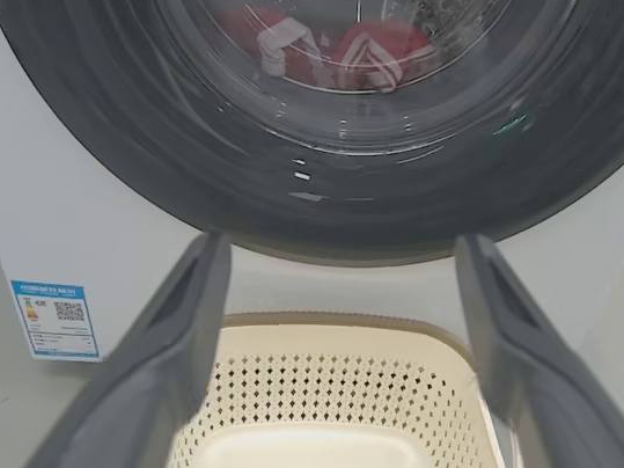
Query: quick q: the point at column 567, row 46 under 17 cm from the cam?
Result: No.
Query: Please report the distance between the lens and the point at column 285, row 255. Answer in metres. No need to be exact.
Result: Close to 0.46 m.
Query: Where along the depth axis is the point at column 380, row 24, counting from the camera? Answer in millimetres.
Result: 475 mm, roughly.
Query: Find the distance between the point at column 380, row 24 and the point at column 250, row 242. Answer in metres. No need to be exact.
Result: I get 0.22 m.
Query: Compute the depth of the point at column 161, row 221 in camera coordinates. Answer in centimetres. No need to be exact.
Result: I'd say 48 cm.
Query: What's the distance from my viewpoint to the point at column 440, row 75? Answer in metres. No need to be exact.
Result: It's roughly 0.46 m from the lens.
